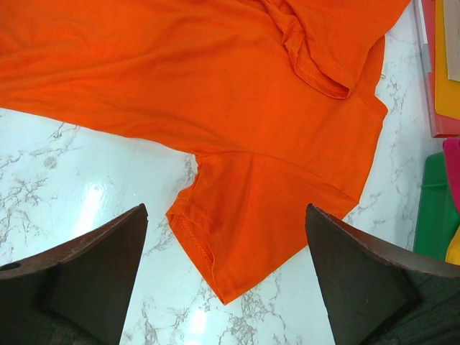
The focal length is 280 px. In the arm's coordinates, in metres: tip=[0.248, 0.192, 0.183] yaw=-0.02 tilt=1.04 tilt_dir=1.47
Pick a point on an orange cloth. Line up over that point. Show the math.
Orange cloth: pixel (257, 86)
Spot straight below the gripper: (204, 217)
Offset right in the image: about 0.063 m
Offset up in the image: about 0.158 m
Image right, in the arm's axes = (cos(yaw), sin(yaw)) = (cos(-0.02), sin(-0.02)) = (1.000, -0.020)
Image up, in the arm's axes = (-sin(yaw), cos(yaw)) = (0.020, 1.000)
Move = offset right * image right + offset up * image up = 0.063 * (1.000, -0.020) + 0.158 * (0.020, 1.000) = (0.066, 0.157) m
New position = tip + move = (0.248, 0.192) + (0.066, 0.157) = (0.314, 0.349) m
Distance to move = sqrt(0.066^2 + 0.157^2) = 0.170 m
Lined up already (within 0.02 m)? 0.170 >= 0.02, so no
